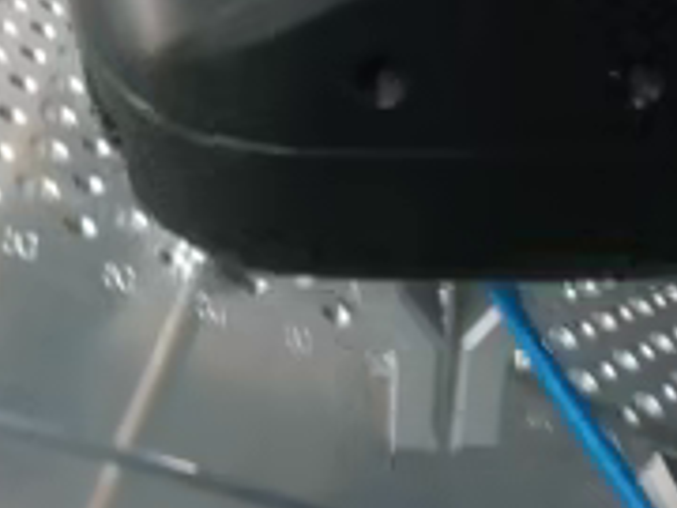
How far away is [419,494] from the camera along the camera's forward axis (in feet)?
0.701

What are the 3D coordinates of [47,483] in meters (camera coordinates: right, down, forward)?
(-0.045, 0.035, 0.174)

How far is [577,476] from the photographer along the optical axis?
0.246 m

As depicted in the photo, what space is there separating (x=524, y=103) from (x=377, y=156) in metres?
0.012

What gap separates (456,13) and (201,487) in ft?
0.406

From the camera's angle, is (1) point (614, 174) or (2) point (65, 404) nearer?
(1) point (614, 174)

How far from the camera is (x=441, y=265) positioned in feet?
0.322

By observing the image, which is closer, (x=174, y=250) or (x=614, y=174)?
(x=614, y=174)

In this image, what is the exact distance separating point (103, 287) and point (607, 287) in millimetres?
179

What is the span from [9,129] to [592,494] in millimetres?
155

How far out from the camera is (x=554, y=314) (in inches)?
12.45

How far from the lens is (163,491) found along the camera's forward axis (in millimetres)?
183

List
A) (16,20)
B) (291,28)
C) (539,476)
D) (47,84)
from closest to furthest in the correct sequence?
(291,28) < (539,476) < (47,84) < (16,20)

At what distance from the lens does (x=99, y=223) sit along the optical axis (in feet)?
0.815

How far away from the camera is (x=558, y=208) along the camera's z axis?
9.3 centimetres

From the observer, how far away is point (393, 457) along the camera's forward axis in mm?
221

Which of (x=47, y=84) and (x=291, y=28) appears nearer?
(x=291, y=28)

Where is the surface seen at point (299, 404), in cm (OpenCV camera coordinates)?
(-0.8, 2.9, 22.2)

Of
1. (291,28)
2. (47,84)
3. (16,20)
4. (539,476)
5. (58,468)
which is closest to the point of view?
(291,28)

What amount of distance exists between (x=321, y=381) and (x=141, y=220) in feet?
0.191

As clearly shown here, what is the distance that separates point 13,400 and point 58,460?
0.048 ft

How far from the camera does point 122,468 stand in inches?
7.24

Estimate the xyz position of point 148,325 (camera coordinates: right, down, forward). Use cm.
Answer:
(-3.7, 1.4, 22.4)
